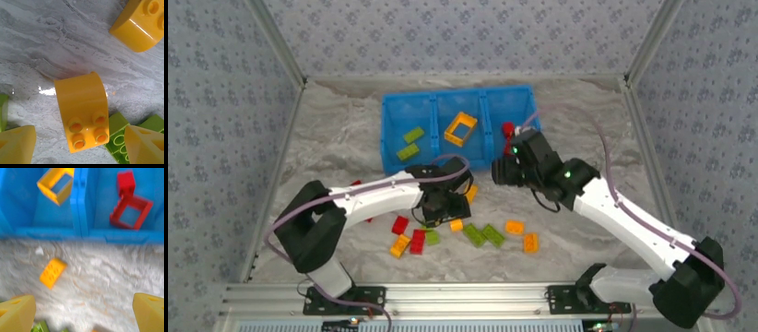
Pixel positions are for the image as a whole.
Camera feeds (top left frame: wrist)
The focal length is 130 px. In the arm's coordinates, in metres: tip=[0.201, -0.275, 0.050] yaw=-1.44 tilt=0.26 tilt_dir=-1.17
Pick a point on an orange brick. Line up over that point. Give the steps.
Orange brick: at (83, 113)
Going straight down, the gripper lands at: (79, 132)
Error right in the image ≈ 0.001 m
Error up in the image ≈ 0.017 m
Image right, in the arm's axes = (cos(yaw), sin(yaw)) = (cos(-1.44), sin(-1.44)) = (0.130, -0.991)
Image up, in the arm's axes = (-sin(yaw), cos(yaw)) = (0.991, 0.130)
Move = error right * image right + error up * image up = 0.001 * (0.130, -0.991) + 0.017 * (0.991, 0.130) = (0.017, 0.001) m
Target = tip + move = (0.201, -0.275) + (0.017, 0.001) = (0.218, -0.274) m
Length of the move = sqrt(0.017^2 + 0.001^2) = 0.017 m
Already lined up (within 0.02 m)? 0.017 < 0.02, so yes
